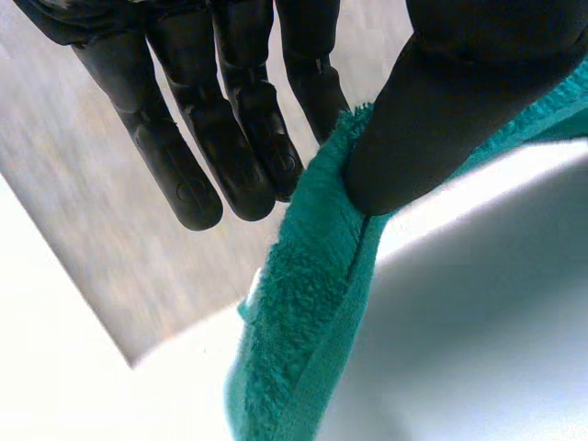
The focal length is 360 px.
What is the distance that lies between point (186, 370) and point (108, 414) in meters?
0.12

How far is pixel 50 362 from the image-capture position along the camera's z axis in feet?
1.58

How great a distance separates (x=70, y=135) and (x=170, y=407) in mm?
462

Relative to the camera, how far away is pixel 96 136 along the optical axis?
0.60 m

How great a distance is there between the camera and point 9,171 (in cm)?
59.1

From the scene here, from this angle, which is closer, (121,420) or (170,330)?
(121,420)

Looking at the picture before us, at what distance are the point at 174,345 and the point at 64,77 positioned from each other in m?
0.50

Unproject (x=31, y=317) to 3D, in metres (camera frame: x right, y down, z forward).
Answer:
(-0.366, 0.131, 0.497)

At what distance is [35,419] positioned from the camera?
16.29 inches

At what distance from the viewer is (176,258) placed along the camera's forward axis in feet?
2.14

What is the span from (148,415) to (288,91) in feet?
1.81

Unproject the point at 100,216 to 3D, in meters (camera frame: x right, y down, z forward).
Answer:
(-0.337, -0.013, 0.622)

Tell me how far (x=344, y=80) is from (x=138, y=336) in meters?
0.60

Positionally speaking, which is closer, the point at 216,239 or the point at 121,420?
the point at 121,420

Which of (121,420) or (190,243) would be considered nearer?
(121,420)

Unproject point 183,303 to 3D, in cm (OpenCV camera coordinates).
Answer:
(-20.6, 14.8, 66.4)

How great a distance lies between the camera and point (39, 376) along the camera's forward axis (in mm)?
455

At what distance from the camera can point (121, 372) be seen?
61.7 centimetres

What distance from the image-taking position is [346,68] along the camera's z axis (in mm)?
655

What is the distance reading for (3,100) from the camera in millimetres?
576

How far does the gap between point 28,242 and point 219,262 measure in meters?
0.31
